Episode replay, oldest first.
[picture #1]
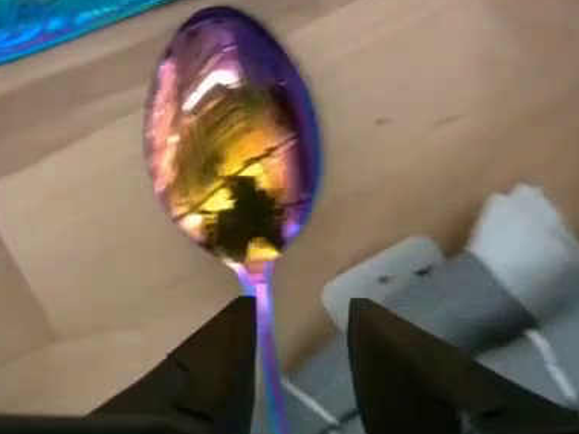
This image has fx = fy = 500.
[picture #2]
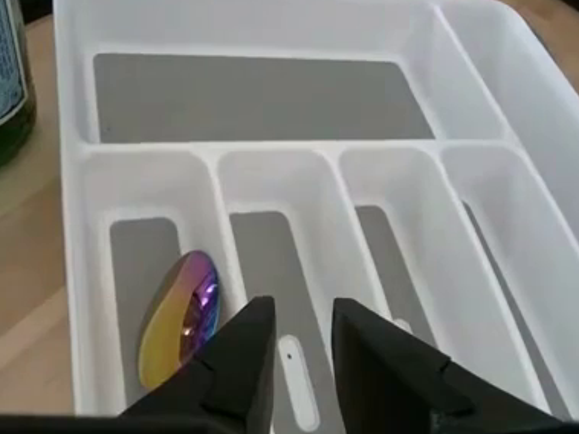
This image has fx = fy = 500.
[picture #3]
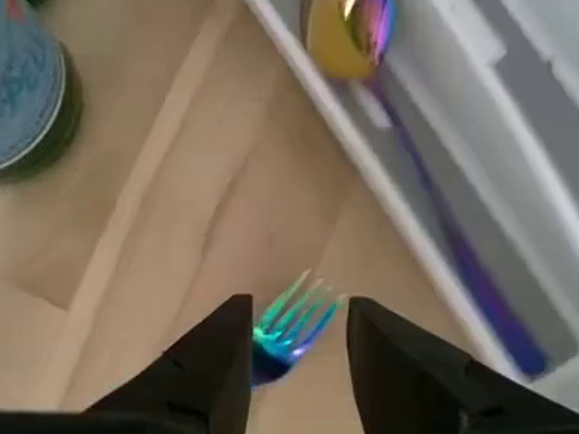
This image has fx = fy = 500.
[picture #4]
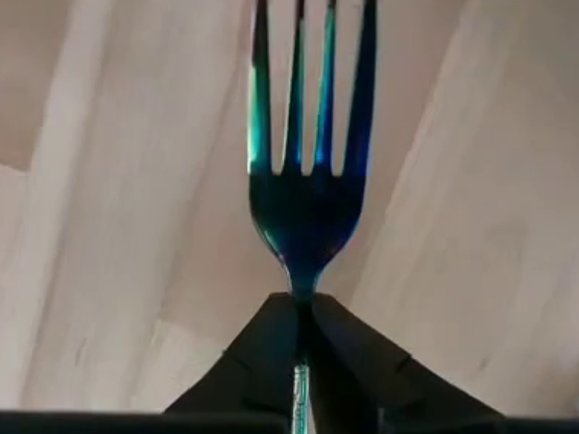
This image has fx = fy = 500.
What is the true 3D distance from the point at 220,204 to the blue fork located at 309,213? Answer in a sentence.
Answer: As the crow flies, the point at 220,204 to the blue fork located at 309,213 is 29 mm.
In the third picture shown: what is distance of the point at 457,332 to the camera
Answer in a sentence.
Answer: The distance from the camera to the point at 457,332 is 211 mm.
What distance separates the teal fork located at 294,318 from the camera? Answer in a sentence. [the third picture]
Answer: Along the camera's viewing axis, the teal fork located at 294,318 is 206 mm out.
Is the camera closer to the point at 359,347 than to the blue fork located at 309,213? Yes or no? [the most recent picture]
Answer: Yes.
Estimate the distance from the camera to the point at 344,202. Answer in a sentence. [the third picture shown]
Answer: The point at 344,202 lies at roughly 217 mm from the camera.
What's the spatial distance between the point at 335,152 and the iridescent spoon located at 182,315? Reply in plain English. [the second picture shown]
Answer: Straight-line distance, the point at 335,152 to the iridescent spoon located at 182,315: 112 mm.
